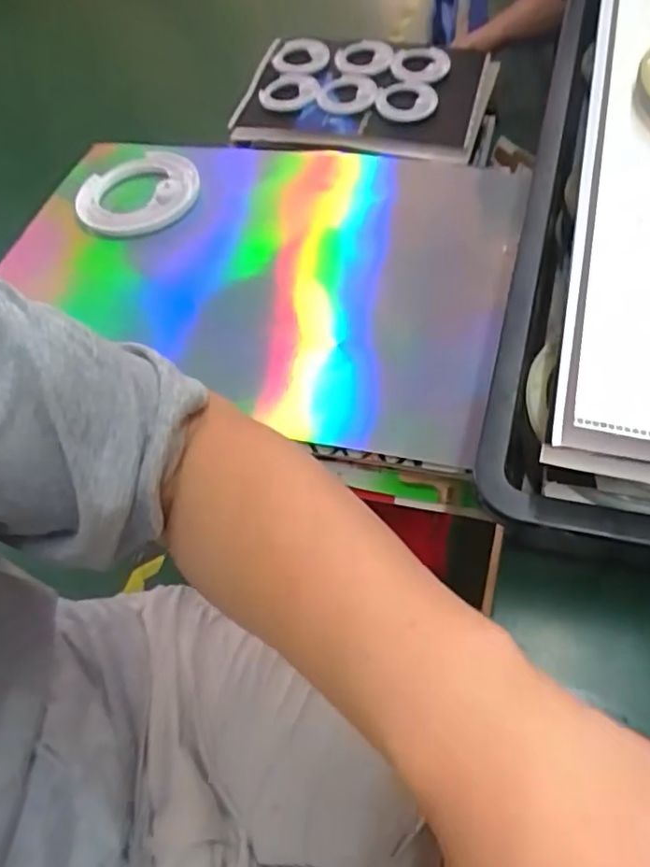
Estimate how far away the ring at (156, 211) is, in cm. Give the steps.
Edges: (79, 221), (198, 173)
True size ≈ 14.3 cm
Size in pixels = sqrt((198 - 79)^2 + (221 - 173)^2) = 128 px
Focal length ≈ 620 px
Depth = focal length * true size / size in pixels = 620 * 14.3 / 128 = 69.3 cm
